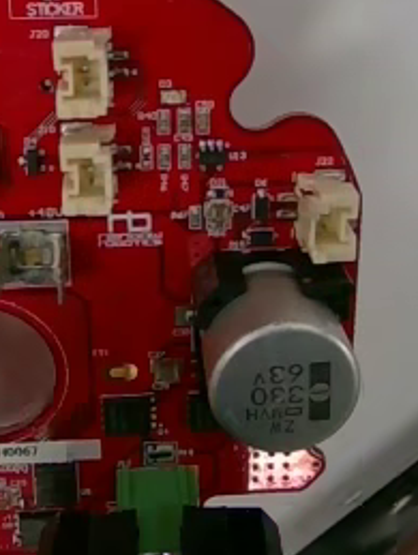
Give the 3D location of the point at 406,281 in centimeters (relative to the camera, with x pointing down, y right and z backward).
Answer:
(0.0, 3.1, -13.6)

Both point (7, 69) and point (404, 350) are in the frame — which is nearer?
point (7, 69)

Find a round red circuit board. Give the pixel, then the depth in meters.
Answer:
(1, 226), 0.100 meters

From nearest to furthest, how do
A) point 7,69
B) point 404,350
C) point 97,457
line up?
point 7,69
point 97,457
point 404,350

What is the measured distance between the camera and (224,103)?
99 mm

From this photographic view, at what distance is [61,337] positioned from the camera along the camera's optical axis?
0.356ft

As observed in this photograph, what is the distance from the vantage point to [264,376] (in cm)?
9.8

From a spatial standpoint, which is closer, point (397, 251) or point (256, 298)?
point (256, 298)

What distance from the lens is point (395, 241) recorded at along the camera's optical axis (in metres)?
0.133

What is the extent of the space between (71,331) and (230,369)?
2.3 centimetres

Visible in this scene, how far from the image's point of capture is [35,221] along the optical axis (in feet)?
0.331

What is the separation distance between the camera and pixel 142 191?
102mm

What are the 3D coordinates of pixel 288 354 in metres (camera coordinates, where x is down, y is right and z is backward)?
(0.008, 0.009, -0.097)

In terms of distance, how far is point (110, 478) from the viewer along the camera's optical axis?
0.118 metres

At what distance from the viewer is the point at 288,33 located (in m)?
0.116

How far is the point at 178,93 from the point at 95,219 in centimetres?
1.8

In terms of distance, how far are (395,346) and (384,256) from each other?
1.6 cm
